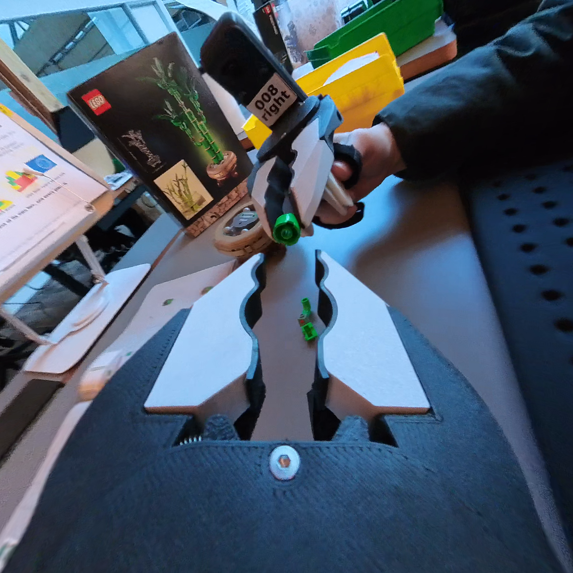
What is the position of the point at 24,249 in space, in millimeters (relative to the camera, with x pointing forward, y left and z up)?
(358, 346, 50)

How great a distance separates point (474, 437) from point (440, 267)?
0.20m

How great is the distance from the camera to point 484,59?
0.24 m

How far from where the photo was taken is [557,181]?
0.672 feet

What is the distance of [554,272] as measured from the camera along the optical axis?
6.42 inches

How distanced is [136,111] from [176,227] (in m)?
0.25

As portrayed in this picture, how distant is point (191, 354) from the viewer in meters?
0.08

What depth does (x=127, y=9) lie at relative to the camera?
4593 millimetres

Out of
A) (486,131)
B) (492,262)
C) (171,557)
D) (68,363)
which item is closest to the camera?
(171,557)

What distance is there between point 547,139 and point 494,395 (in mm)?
256

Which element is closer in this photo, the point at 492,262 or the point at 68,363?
the point at 492,262

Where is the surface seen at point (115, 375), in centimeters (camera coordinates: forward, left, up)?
(7.3, 4.6, -2.4)

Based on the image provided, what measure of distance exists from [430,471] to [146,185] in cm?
51.7

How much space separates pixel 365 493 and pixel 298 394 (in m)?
0.17

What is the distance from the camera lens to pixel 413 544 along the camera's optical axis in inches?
1.63

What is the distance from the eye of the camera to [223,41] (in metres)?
0.19

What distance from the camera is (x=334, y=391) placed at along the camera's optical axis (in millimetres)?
70

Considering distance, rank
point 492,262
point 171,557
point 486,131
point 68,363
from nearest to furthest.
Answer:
point 171,557, point 492,262, point 486,131, point 68,363

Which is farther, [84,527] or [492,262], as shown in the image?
[492,262]

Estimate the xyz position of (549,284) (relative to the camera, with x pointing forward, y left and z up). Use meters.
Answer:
(0.161, -0.165, 0.002)

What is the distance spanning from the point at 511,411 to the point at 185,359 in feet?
0.58

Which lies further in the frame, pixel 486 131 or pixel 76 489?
pixel 486 131

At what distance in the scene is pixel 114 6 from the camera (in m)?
4.39
